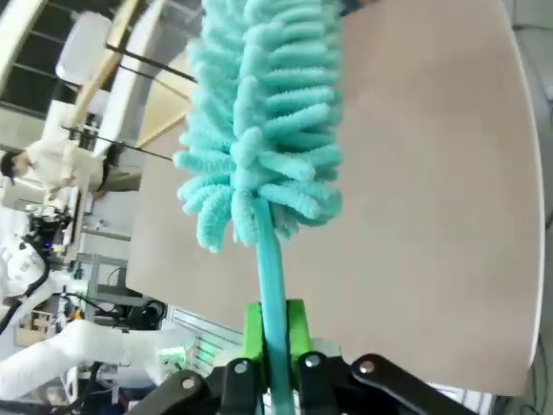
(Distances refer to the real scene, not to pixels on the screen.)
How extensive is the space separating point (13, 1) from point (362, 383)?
19.806ft

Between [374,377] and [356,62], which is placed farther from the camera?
[356,62]

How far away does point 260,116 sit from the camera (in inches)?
5.24

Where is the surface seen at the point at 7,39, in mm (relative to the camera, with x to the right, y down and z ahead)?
(-3854, -2520, 3494)

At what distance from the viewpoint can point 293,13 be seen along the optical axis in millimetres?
137

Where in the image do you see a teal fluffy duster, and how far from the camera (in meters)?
(262, 117), 0.133 meters

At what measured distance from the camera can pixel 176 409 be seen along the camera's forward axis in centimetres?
8.6

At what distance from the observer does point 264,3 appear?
13.4 centimetres

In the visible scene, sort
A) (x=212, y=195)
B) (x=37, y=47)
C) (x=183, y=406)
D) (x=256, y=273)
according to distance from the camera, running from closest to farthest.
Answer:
(x=183, y=406), (x=212, y=195), (x=256, y=273), (x=37, y=47)

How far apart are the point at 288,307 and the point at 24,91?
5.46m

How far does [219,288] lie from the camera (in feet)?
2.57

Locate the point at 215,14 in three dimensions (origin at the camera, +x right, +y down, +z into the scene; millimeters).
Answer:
(-27, -90, 143)

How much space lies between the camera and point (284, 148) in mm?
139

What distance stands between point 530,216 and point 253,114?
1.063 ft

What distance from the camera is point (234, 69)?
139 millimetres

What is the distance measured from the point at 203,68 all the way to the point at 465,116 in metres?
0.37

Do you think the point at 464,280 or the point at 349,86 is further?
the point at 349,86

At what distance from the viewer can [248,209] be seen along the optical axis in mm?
130
